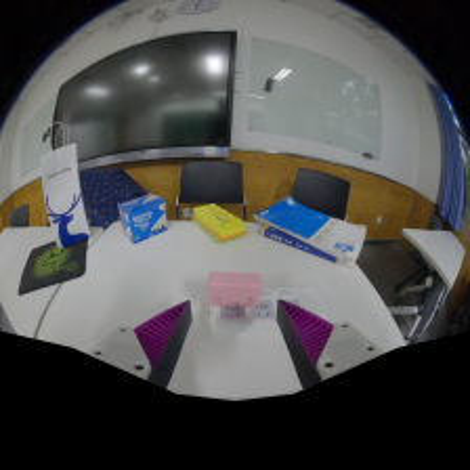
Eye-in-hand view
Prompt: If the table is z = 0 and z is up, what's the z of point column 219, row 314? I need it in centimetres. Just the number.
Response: 2.9

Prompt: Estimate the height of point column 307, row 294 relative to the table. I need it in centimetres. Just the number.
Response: 3.0

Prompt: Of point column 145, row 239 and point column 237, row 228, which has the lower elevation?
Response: point column 145, row 239

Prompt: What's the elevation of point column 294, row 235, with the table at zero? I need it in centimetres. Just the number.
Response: 2.7

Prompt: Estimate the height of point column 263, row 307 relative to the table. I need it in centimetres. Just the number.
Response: 2.9

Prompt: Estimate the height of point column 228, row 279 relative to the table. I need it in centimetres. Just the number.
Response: 8.8

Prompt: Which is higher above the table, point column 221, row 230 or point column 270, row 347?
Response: point column 221, row 230

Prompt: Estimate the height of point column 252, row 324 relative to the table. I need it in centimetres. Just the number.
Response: 2.3

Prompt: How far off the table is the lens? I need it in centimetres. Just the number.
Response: 24.6

